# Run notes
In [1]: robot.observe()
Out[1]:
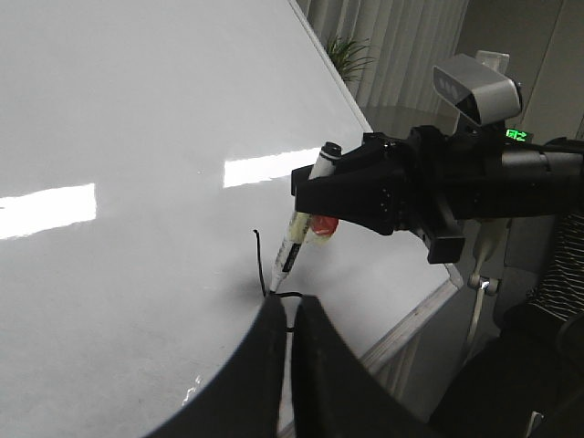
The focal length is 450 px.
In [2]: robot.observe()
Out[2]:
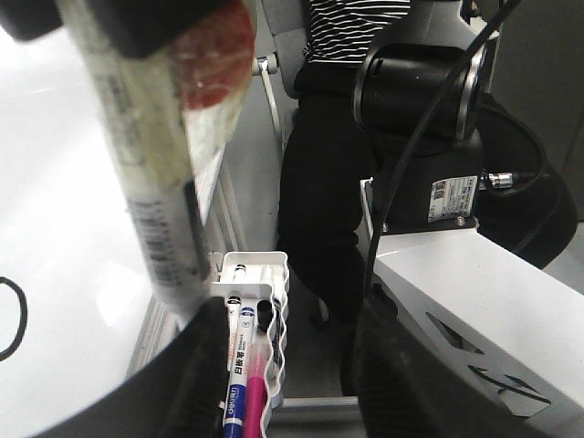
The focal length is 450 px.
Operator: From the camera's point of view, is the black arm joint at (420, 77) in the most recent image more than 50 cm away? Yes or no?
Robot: No
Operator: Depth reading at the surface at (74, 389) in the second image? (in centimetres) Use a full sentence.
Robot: The estimated depth of the surface at (74, 389) in the second image from the camera is 20.5 cm.
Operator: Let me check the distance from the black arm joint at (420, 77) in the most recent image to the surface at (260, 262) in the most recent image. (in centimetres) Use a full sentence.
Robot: The distance separating the black arm joint at (420, 77) in the most recent image and the surface at (260, 262) in the most recent image is roughly 34.3 cm.
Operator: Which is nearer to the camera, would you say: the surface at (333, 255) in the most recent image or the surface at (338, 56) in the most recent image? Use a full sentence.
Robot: Of the surface at (333, 255) in the most recent image and the surface at (338, 56) in the most recent image, the shallower in depth is the surface at (333, 255) in the most recent image.
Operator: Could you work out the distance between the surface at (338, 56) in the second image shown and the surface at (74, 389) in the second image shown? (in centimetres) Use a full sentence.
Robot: Taking depth into account, the surface at (338, 56) in the second image shown and the surface at (74, 389) in the second image shown are 100.2 cm apart.
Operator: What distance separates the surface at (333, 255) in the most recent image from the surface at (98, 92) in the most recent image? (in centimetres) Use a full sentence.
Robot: As the crow flies, the surface at (333, 255) in the most recent image to the surface at (98, 92) in the most recent image is 82.1 cm.
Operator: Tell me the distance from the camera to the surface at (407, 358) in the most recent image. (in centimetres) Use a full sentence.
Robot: Along the camera's viewing axis, the surface at (407, 358) in the most recent image is 8.3 cm out.
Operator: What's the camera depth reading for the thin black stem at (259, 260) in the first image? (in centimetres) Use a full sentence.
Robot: The thin black stem at (259, 260) in the first image lies at roughly 36.9 cm from the camera.
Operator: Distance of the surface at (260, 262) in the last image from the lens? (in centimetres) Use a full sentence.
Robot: The surface at (260, 262) in the last image appears at a camera distance of 58.7 cm.
